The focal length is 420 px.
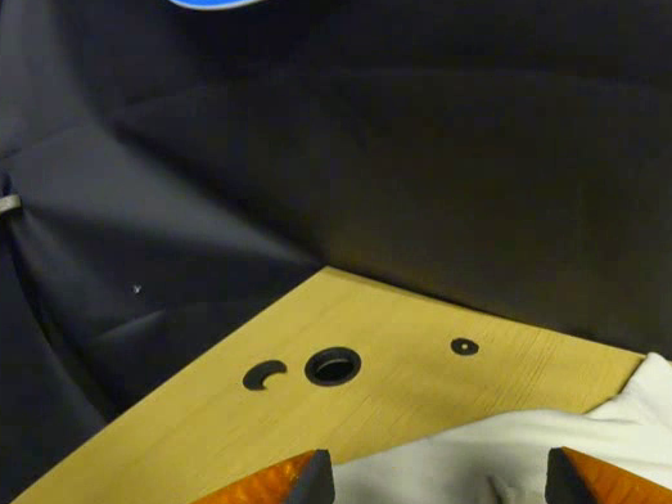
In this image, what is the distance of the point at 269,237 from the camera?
0.524 meters

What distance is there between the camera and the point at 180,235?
56.8 centimetres

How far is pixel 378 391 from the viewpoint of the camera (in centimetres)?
34.7

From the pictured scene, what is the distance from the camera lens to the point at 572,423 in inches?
9.32

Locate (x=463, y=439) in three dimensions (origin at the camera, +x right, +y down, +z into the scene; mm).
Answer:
(90, 161, 272)

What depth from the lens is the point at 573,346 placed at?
0.324 meters

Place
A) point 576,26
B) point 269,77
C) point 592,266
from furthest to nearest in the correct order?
1. point 269,77
2. point 592,266
3. point 576,26

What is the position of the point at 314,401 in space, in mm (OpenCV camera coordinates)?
(-25, 152, 354)

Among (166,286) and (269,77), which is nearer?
(269,77)

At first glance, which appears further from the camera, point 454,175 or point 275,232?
point 275,232

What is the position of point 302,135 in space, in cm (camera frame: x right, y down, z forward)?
(-2.9, -10.0, 30.7)

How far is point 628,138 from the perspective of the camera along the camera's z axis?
158mm

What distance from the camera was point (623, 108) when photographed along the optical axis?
0.148 m

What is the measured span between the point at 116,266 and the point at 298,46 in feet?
1.652

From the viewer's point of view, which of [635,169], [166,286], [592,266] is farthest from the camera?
[166,286]

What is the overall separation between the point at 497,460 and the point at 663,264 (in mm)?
195

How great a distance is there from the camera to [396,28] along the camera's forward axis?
7.42 inches

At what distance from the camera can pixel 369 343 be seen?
0.405 m

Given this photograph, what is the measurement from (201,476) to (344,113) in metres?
0.355

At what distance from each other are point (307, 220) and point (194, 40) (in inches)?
9.25

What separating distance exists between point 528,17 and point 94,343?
793 mm
